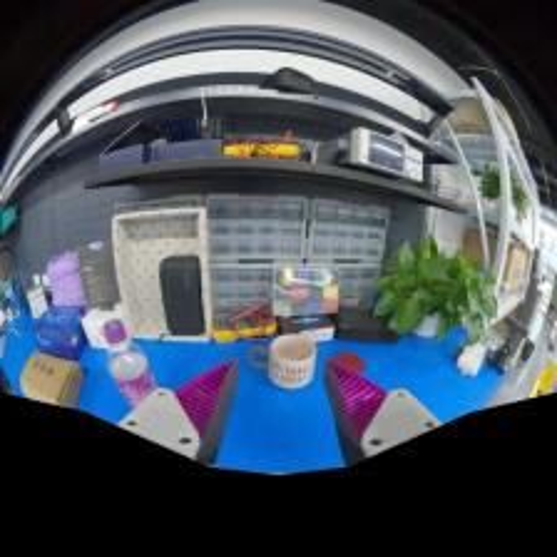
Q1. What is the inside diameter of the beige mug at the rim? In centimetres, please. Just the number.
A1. 8.6

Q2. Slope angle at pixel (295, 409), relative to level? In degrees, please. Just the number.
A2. 0

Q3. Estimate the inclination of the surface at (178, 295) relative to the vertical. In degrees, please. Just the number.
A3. 2

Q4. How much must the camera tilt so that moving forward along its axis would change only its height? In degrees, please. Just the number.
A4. 69

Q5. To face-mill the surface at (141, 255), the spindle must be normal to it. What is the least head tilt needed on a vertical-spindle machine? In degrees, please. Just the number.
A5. 90

